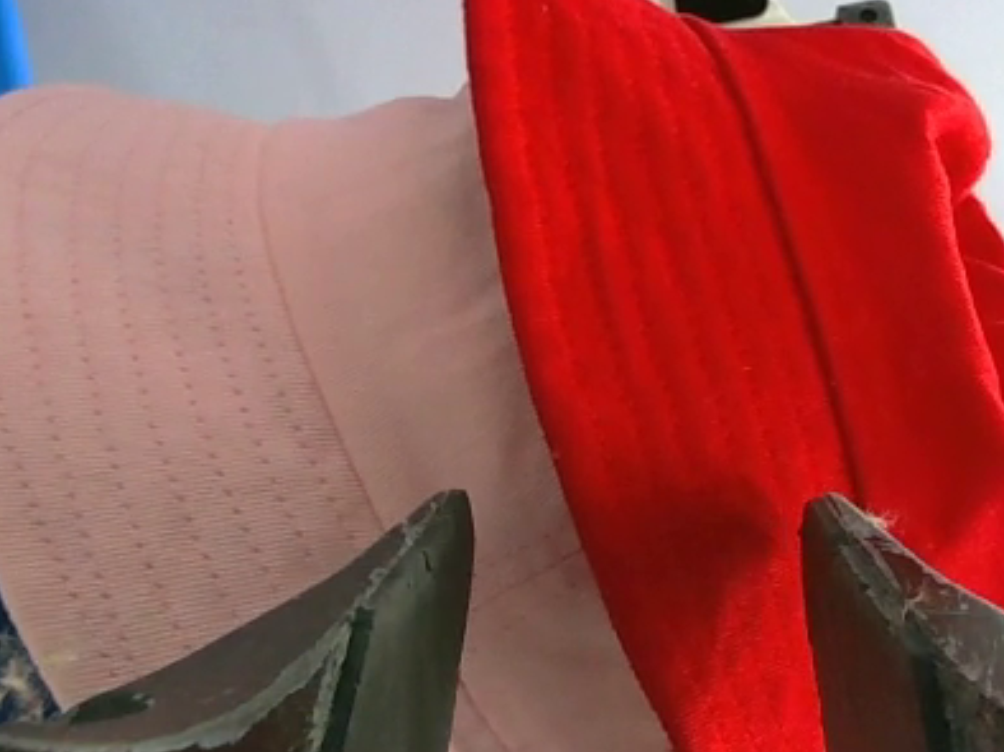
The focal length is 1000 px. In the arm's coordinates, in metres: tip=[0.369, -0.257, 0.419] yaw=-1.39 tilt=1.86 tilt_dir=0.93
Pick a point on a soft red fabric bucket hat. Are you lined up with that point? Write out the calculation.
Soft red fabric bucket hat: at (824, 360)
Where the gripper would land if it went straight down: (638, 514)
Offset right in the image ≈ -0.008 m (measured in the arm's xy plane; from this camera angle, the point appears right of the landing spot)
Offset up in the image ≈ 0.016 m
Image right, in the arm's axes = (cos(yaw), sin(yaw)) = (cos(-1.39), sin(-1.39)) = (0.180, -0.984)
Image up, in the arm's axes = (-sin(yaw), cos(yaw)) = (0.984, 0.180)
Move = offset right × image right + offset up × image up = -0.008 × (0.180, -0.984) + 0.016 × (0.984, 0.180) = (0.014, 0.011) m
Goal = tip + move = (0.369, -0.257) + (0.014, 0.011) = (0.383, -0.246) m
Length of the move = √(0.014² + 0.011²) = 0.018 m
Lined up (within 0.02 m)? 0.018 < 0.02, so yes
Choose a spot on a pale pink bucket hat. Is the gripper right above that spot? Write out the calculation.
Pale pink bucket hat: at (189, 388)
Where the gripper would land if it went straight down: (638, 514)
Offset right in the image ≈ -0.044 m
Offset up in the image ≈ 0.002 m
Image right, in the arm's axes = (cos(yaw), sin(yaw)) = (cos(-1.39), sin(-1.39)) = (0.180, -0.984)
Image up, in the arm's axes = (-sin(yaw), cos(yaw)) = (0.984, 0.180)
Move = offset right × image right + offset up × image up = -0.044 × (0.180, -0.984) + 0.002 × (0.984, 0.180) = (-0.006, 0.044) m
Goal = tip + move = (0.369, -0.257) + (-0.006, 0.044) = (0.363, -0.213) m
Length of the move = √((-0.006)² + 0.044²) = 0.044 m
Lined up (within 0.02 m)? 0.044 ≥ 0.02, so no
